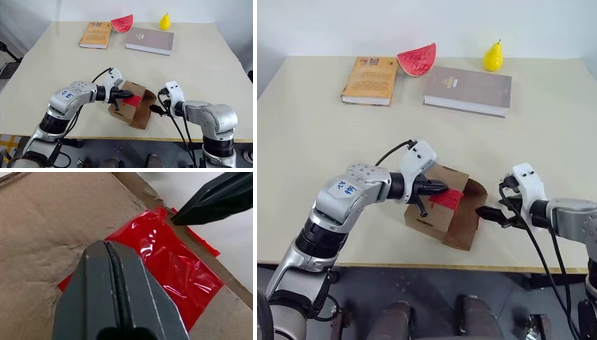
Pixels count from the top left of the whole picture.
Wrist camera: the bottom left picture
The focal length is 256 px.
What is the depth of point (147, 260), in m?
0.107
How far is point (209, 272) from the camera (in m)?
0.107
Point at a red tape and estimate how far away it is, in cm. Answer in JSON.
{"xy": [168, 262], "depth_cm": 10.7}
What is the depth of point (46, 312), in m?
0.087
